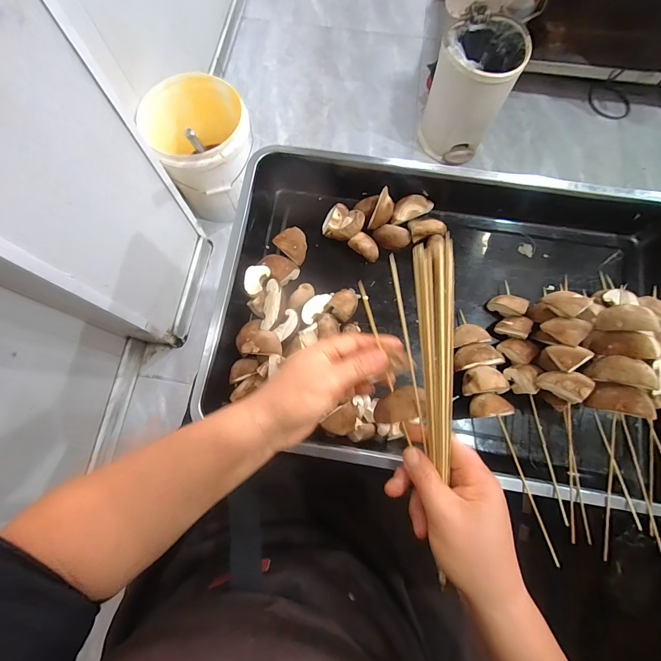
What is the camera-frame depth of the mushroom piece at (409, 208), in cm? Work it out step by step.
Edges: (390, 222), (433, 203)
Real size parallel to the image plane ≈ 6.7 cm
Size in the image = sqrt((433 - 390)^2 + (222 - 203)^2) = 47 px
Focal length ≈ 340 px
Distance = focal length * real size / size in the image = 340 * 6.7 / 47 = 48.5 cm
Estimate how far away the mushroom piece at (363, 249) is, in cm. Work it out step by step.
Edges: (351, 237), (378, 258)
Real size parallel to the image plane ≈ 4.8 cm
Size in the image = sqrt((378 - 351)^2 + (258 - 237)^2) = 34 px
Distance = focal length * real size / size in the image = 340 * 4.8 / 34 = 48.0 cm
